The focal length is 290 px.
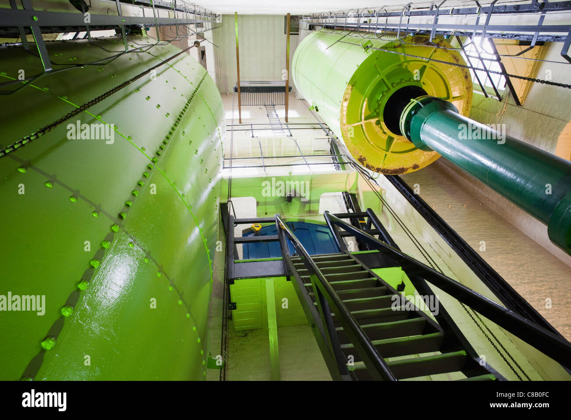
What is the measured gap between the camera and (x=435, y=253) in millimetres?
6531

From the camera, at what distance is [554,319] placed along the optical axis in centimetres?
399

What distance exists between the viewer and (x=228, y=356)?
588 cm

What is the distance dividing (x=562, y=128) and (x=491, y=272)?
2.49 meters

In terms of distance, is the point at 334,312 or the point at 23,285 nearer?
the point at 23,285

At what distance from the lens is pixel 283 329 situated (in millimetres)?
6484

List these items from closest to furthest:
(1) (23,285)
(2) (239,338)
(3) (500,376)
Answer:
(1) (23,285)
(3) (500,376)
(2) (239,338)

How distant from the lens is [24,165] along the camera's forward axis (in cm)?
151

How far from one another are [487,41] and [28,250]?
7.25m

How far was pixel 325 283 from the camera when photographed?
8.93ft

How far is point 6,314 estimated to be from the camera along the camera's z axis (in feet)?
3.64

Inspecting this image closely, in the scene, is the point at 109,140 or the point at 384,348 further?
the point at 384,348

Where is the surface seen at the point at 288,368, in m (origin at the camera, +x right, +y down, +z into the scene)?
(0.07, 3.18, 5.73)

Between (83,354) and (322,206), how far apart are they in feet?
37.7

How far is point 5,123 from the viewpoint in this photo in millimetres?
1617

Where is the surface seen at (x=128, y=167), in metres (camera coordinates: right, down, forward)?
(-1.22, -0.33, 2.22)

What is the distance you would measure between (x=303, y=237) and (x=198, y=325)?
6082 millimetres

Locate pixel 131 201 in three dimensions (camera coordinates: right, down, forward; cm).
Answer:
(-112, -6, 207)

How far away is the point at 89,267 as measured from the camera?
1502 millimetres

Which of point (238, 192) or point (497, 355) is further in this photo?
point (238, 192)

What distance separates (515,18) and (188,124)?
5481 mm

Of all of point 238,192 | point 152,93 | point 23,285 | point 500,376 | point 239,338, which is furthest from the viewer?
point 238,192

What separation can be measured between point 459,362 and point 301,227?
636cm
